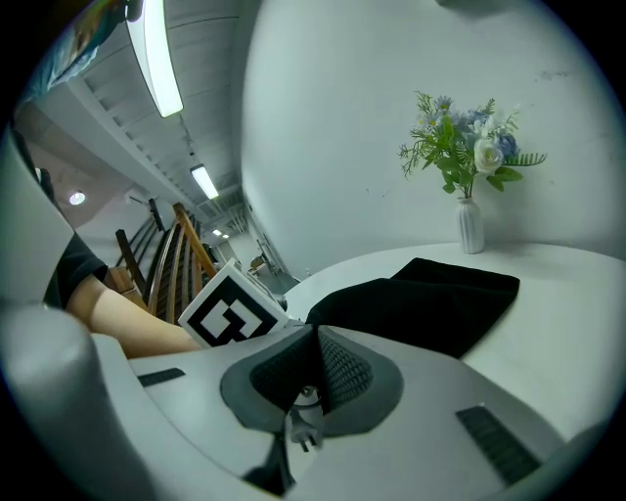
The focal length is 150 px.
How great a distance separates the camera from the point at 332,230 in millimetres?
856

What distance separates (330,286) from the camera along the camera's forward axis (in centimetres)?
47.2

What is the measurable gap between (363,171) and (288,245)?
1553 millimetres

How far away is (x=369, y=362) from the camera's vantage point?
5.7cm

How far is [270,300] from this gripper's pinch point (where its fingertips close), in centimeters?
3.2

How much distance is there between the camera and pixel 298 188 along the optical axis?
0.929 metres

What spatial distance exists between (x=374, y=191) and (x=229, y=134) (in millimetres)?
2491

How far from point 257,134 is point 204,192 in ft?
6.434

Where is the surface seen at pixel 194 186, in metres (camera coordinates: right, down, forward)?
(-2.432, -1.323, 2.336)

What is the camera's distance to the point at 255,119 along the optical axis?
0.902 meters

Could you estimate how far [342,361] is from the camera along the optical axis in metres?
0.073

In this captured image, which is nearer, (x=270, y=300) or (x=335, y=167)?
(x=270, y=300)

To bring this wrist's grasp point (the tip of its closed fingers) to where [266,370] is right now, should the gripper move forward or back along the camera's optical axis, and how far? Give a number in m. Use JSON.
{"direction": "back", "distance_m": 0.048}

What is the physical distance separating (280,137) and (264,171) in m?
0.604

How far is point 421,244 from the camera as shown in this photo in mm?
416

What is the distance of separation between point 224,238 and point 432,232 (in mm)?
4700

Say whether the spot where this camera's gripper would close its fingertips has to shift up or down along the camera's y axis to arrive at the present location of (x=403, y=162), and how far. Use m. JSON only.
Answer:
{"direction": "up", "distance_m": 0.227}

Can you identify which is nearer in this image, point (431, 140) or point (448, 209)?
point (431, 140)

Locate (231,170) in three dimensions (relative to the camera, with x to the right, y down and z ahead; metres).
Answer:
(-1.752, -1.702, 2.617)

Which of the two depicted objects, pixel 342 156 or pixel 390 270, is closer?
pixel 390 270

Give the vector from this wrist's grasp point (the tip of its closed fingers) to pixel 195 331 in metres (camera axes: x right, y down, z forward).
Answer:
(-0.083, 0.006, -0.022)

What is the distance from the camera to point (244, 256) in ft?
13.684

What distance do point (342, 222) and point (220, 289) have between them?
0.690m

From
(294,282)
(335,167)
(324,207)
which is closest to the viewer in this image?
(335,167)

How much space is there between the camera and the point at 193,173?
1619mm

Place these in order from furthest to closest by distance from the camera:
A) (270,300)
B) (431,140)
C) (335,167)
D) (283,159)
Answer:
1. (283,159)
2. (335,167)
3. (431,140)
4. (270,300)

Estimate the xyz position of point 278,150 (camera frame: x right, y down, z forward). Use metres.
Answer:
(-0.253, -0.699, 0.880)
